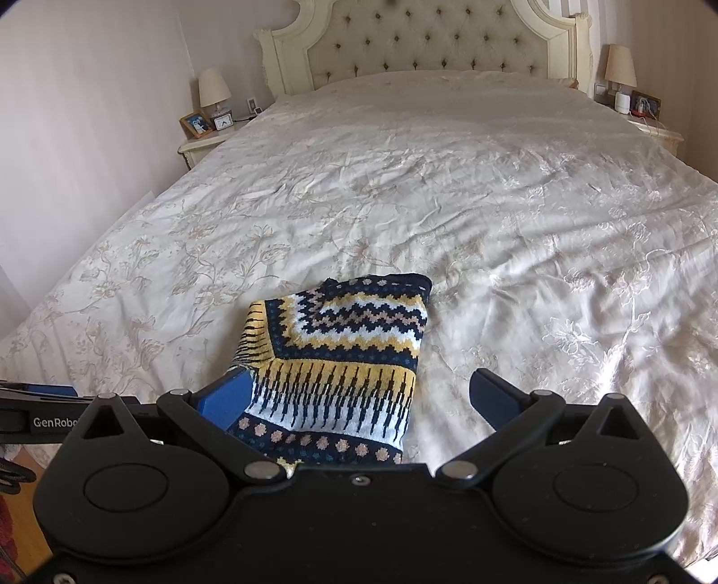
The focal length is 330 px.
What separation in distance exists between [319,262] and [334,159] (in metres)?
0.443

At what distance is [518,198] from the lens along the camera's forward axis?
0.580 m

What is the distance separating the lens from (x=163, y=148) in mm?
1533

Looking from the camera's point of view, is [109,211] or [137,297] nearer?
[137,297]

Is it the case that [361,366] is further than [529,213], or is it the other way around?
[529,213]

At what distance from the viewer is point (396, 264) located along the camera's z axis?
495 millimetres

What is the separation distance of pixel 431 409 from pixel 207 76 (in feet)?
6.832

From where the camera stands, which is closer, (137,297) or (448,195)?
(137,297)

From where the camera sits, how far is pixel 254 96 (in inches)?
67.66

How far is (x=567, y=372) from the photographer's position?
311 millimetres

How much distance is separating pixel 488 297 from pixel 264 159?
2.649 feet

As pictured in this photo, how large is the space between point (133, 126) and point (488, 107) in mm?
1690

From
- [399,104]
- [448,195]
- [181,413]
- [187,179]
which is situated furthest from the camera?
[399,104]

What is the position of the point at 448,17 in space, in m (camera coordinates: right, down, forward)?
(0.430, -1.381, 1.204)

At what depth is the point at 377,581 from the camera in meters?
0.033

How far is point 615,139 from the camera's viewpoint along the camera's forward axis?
0.768 metres

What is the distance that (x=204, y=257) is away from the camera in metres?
0.581

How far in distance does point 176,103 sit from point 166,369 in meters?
1.894

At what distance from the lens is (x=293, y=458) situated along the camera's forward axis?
0.902 ft

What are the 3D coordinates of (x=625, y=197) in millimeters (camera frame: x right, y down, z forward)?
(570, -211, 540)

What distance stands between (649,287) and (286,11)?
6.595ft

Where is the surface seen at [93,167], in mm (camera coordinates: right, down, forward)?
(-1255, -590, 1100)

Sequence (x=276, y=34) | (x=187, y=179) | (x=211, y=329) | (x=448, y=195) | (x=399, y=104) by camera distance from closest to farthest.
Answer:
(x=211, y=329), (x=448, y=195), (x=187, y=179), (x=399, y=104), (x=276, y=34)
